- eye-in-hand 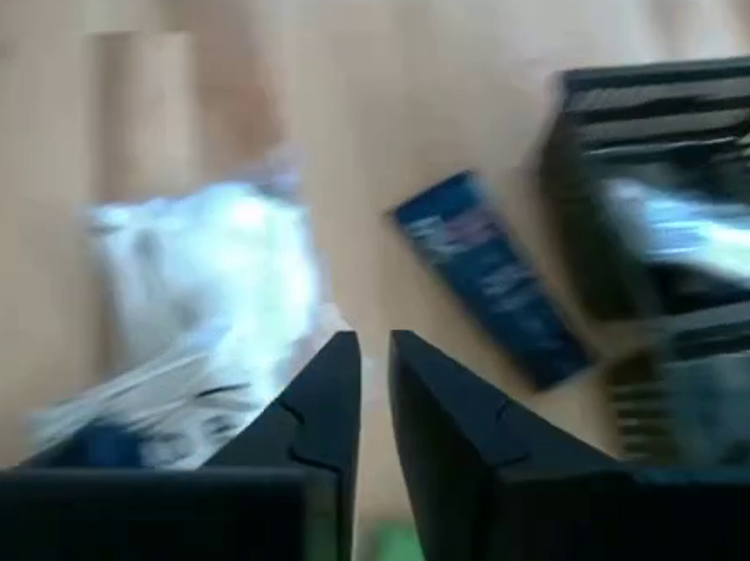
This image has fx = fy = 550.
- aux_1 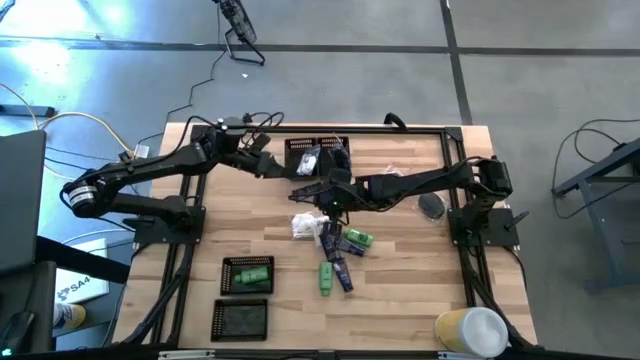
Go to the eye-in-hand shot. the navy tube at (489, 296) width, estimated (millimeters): 35
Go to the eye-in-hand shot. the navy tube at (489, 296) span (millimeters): 101
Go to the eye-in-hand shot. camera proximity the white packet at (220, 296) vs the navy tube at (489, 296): white packet
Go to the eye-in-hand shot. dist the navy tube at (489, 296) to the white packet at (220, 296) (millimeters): 113
